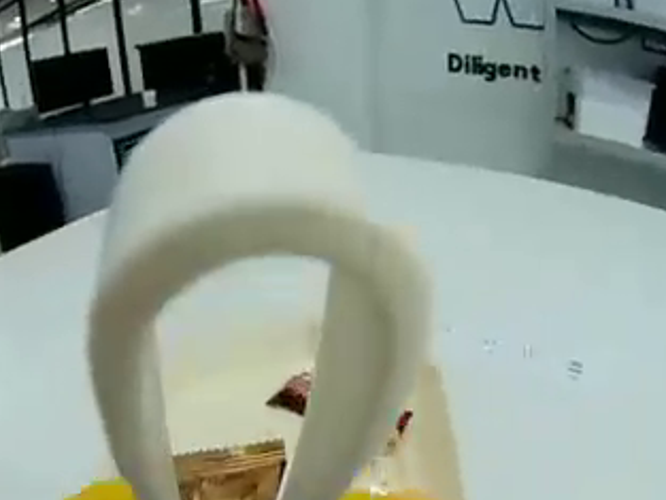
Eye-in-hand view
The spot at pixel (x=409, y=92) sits 251 cm from the camera.
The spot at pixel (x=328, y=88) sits 242 cm from the camera.
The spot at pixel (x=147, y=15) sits 342 cm from the camera.
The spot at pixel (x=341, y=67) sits 235 cm from the camera.
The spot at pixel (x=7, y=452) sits 23 cm from the camera.
